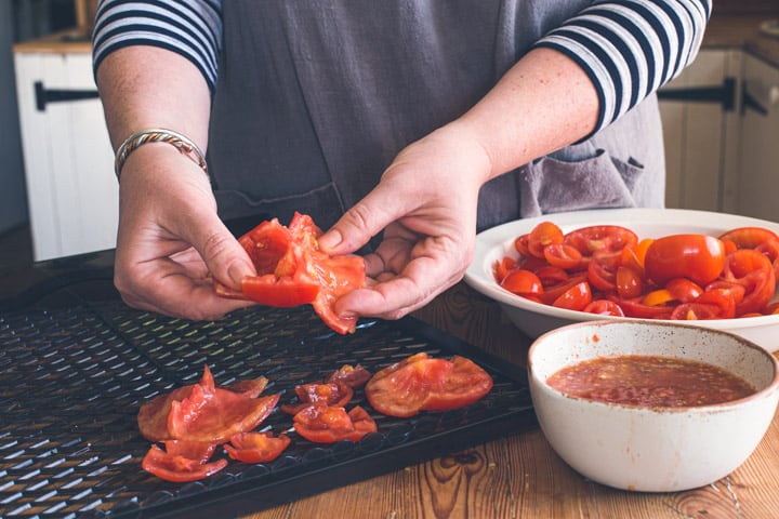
(1) Along the viewing direction, how far away is the gold bracelet?
[A] 722 millimetres
[B] 474 millimetres
[C] 1674 millimetres
[D] 1100 millimetres
Solution: D
(2) Actual length of the dried tomato piece located at (202, 413), please.
[A] 384 millimetres
[B] 150 millimetres
[C] 94 millimetres
[D] 240 millimetres
Solution: C
(3) Work out how long the gold bracelet is.
[A] 45 millimetres
[B] 64 millimetres
Solution: B
(4) Estimate depth: the dried tomato piece located at (202, 413).
[A] 4580 millimetres
[B] 10053 millimetres
[C] 2087 millimetres
[D] 951 millimetres
Solution: D
